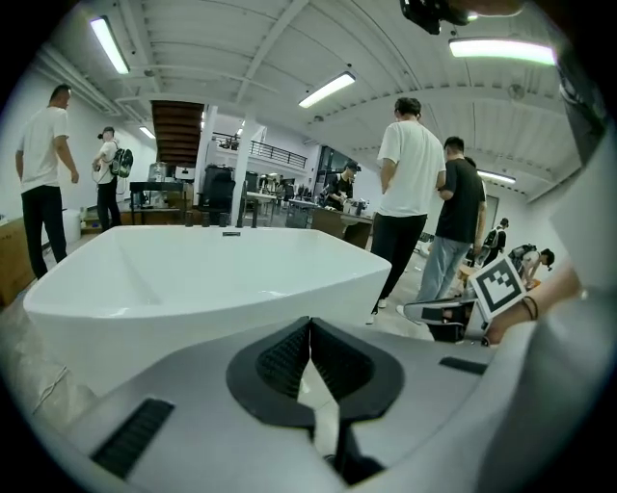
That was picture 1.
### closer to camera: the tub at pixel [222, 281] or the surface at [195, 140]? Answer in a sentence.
Of the tub at pixel [222, 281] and the surface at [195, 140], the one in front from the camera's view is the tub at pixel [222, 281].

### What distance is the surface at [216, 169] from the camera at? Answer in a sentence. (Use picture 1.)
Judging by eye, the surface at [216, 169] is 2.64 m from the camera.

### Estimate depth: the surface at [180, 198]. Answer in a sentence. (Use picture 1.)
The surface at [180, 198] appears at a camera distance of 2.32 m.

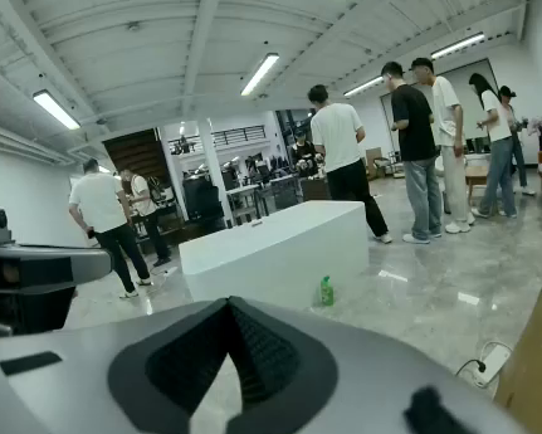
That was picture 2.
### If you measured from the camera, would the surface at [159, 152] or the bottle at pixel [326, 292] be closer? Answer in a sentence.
In the depth comparison of the surface at [159, 152] and the bottle at pixel [326, 292], the closer one is the bottle at pixel [326, 292].

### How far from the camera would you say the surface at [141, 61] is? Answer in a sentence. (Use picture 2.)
The surface at [141, 61] lies at roughly 1.65 m from the camera.

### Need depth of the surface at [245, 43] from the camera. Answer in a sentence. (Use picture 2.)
The surface at [245, 43] appears at a camera distance of 2.12 m.

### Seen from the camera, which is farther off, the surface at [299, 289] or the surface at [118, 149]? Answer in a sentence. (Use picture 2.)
Ranking the surface at [299, 289] and the surface at [118, 149] by depth, the farther comes out as the surface at [118, 149].

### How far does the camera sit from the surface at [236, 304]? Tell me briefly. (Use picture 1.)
The surface at [236, 304] sits 0.28 m from the camera.

